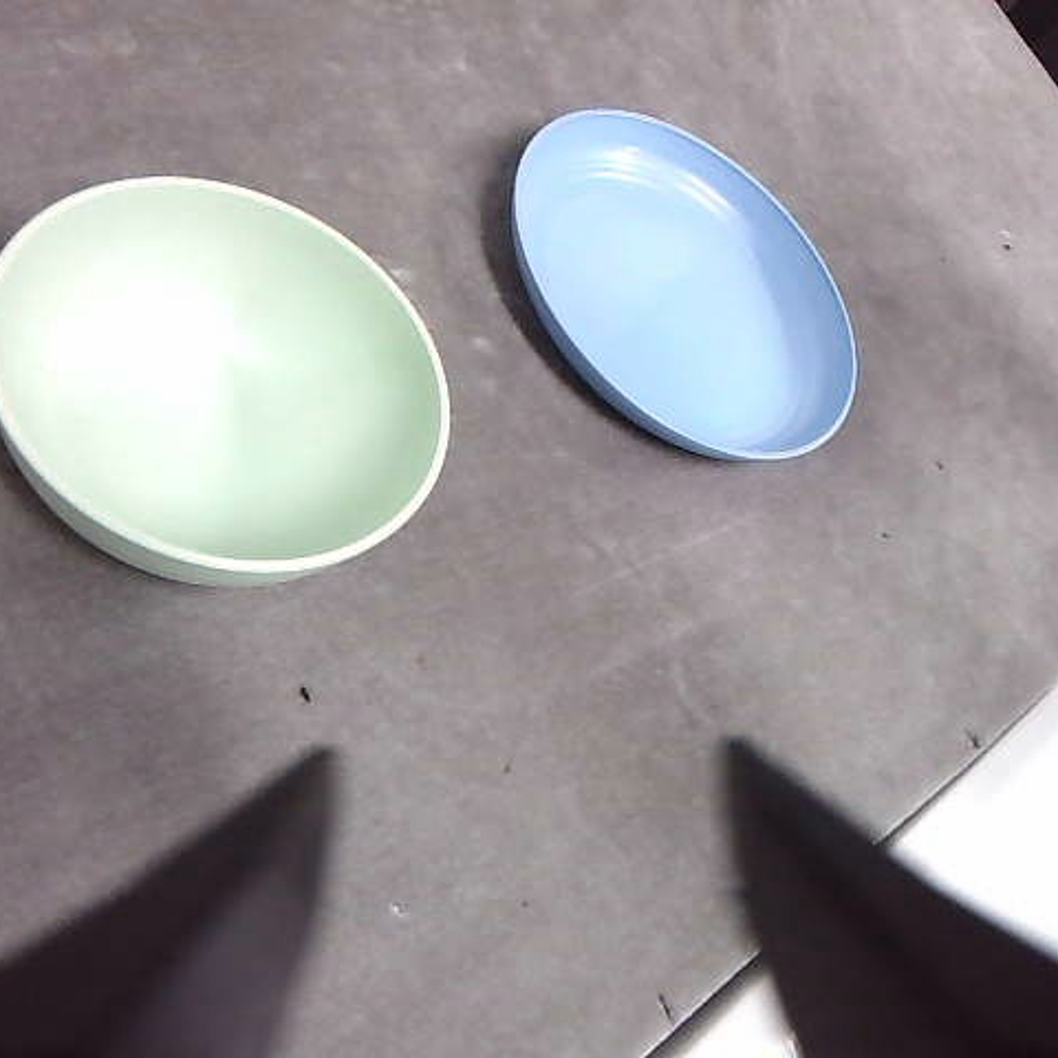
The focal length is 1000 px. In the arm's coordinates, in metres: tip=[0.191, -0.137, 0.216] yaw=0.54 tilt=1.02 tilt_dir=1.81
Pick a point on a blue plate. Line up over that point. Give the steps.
Blue plate: at (679, 287)
Where the gripper would land: (219, 1009)
Error right in the picture ≈ 0.168 m
Error up in the picture ≈ 0.340 m
Picture right, in the arm's axes = (cos(yaw), sin(yaw)) = (cos(0.54), sin(0.54)) = (0.858, 0.514)
Picture up, in the arm's axes = (-sin(yaw), cos(yaw)) = (-0.514, 0.858)
Move = error right × picture right + error up × picture up = 0.168 × (0.858, 0.514) + 0.340 × (-0.514, 0.858) = (-0.031, 0.378) m
Target = tip + move = (0.191, -0.137) + (-0.031, 0.378) = (0.160, 0.241) m
Length of the move = √((-0.031)² + 0.378²) = 0.379 m
Lined up already (within 0.02 m)? 0.379 ≥ 0.02, so no
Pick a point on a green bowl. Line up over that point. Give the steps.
Green bowl: at (219, 386)
Where the gripper would land: (219, 1009)
Error right in the picture ≈ -0.038 m
Error up in the picture ≈ 0.188 m
Picture right, in the arm's axes = (cos(yaw), sin(yaw)) = (cos(0.54), sin(0.54)) = (0.858, 0.514)
Picture up, in the arm's axes = (-sin(yaw), cos(yaw)) = (-0.514, 0.858)
Move = error right × picture right + error up × picture up = -0.038 × (0.858, 0.514) + 0.188 × (-0.514, 0.858) = (-0.129, 0.142) m
Target = tip + move = (0.191, -0.137) + (-0.129, 0.142) = (0.062, 0.005) m
Length of the move = √((-0.129)² + 0.142²) = 0.192 m
Lined up already (within 0.02 m)? 0.192 ≥ 0.02, so no
